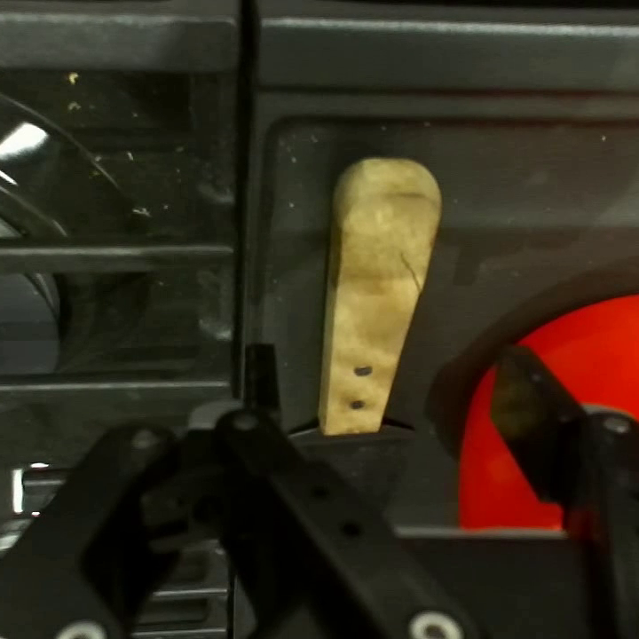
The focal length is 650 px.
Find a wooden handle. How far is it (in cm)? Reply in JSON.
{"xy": [385, 202], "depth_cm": 17.7}
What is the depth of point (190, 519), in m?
0.117
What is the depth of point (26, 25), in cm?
13.9
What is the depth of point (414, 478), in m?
0.306
